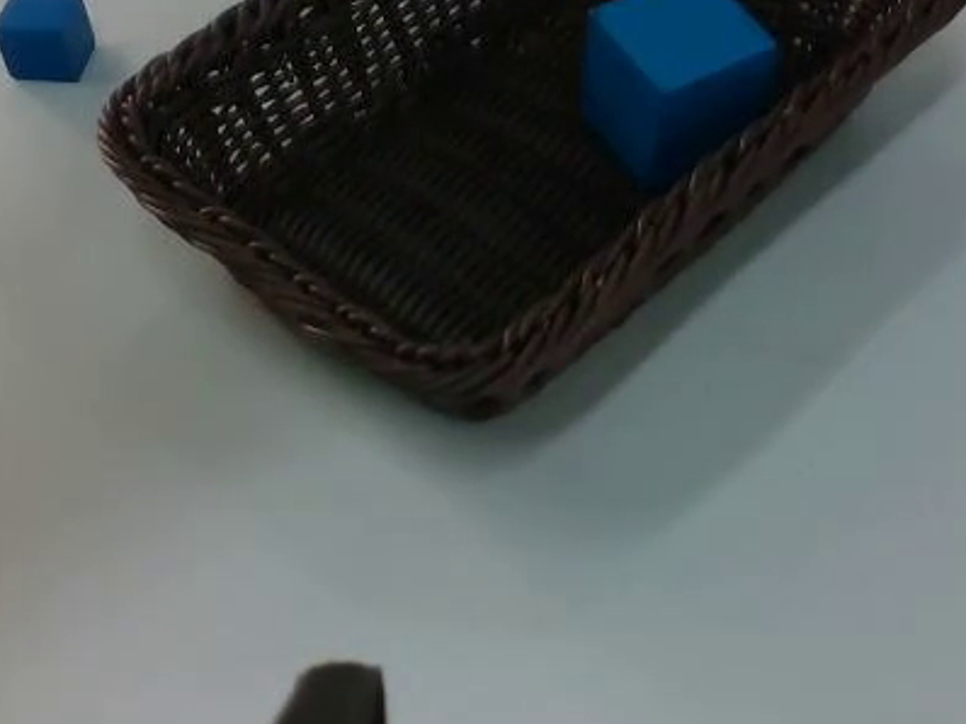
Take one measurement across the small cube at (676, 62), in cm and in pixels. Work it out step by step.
Actual size ≈ 6.9 cm
Edge pixels: (596, 127), (744, 9)
Size in pixels = √((744 - 596)² + (127 - 9)²) = 189 px
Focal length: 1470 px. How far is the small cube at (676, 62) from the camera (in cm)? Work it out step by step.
Distance from the camera = focal length · actual size / size in pixels = 1470 · 6.9 / 189 = 53.7 cm
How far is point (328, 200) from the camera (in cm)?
56.0
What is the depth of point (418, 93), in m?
0.593
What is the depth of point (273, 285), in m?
0.466
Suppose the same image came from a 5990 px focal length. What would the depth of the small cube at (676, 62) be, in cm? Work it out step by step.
Distance from the camera = focal length · actual size / size in pixels = 5990 · 6.9 / 189 = 218.7 cm
